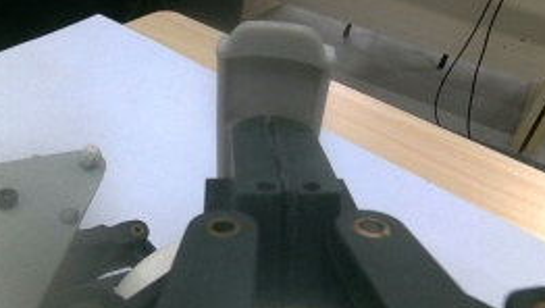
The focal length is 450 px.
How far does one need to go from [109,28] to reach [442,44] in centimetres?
117.5

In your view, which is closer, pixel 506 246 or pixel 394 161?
pixel 506 246

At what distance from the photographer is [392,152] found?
0.403 m

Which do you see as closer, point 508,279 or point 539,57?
point 508,279

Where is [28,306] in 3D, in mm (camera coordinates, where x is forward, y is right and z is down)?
(82, -46, 29)

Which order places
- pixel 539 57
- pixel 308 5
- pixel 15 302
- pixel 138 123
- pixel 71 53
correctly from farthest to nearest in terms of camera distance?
pixel 308 5 > pixel 539 57 > pixel 71 53 > pixel 138 123 > pixel 15 302

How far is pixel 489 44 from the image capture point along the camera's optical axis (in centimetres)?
135.1

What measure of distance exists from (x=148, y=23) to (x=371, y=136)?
12.16 inches

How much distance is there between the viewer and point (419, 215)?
32.0cm

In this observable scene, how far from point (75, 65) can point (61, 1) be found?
21.03 inches

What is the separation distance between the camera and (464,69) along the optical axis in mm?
1796

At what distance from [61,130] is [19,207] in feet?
0.912

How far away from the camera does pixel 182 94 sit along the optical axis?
39.9 cm

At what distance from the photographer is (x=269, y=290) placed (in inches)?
3.29

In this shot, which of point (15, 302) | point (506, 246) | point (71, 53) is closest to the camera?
point (15, 302)

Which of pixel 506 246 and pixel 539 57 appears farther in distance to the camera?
pixel 539 57

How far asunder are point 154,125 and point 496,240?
258 mm

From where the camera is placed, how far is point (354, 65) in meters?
1.771

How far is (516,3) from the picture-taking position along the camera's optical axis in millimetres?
1254

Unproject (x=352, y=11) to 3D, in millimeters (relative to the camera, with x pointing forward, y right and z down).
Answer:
(1495, 260, -471)

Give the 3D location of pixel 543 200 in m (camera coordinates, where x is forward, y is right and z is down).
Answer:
(0.375, 0.210, 0.035)

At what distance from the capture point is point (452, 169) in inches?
15.45

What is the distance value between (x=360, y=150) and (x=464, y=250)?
0.103m
